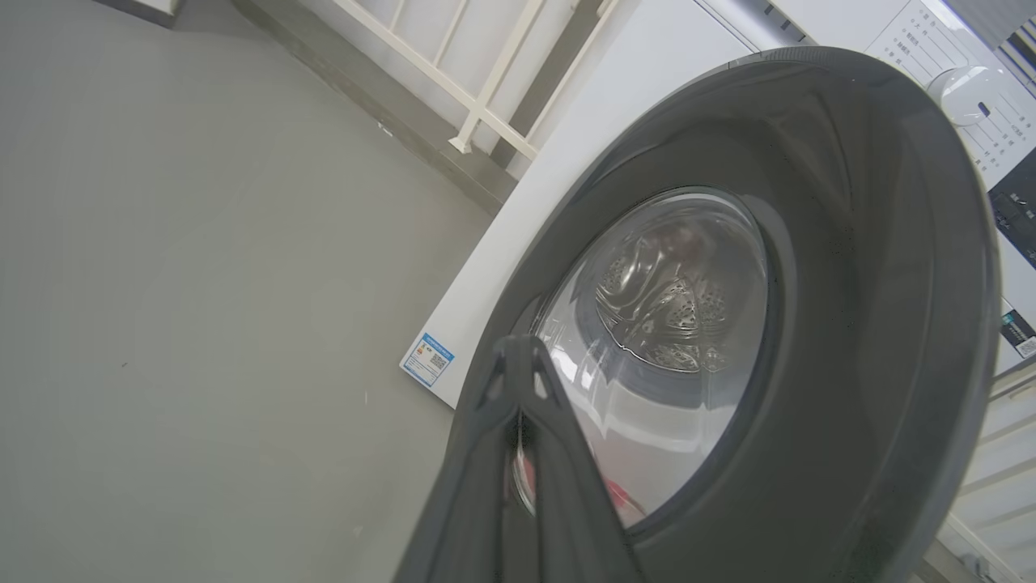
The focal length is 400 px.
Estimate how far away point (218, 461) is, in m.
0.531
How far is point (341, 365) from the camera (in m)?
0.731
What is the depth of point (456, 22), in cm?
132.1
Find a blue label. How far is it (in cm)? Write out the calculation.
Location: (427, 358)
Edges: (410, 348), (442, 371)
Size in the image = √((442 - 410)² + (371 - 348)²) = 39 px
True size ≈ 7.4 cm
Depth = focal length · true size / size in the image = 400 · 7.4 / 39 = 75.9 cm
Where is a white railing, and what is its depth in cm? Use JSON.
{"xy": [486, 89], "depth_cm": 135.9}
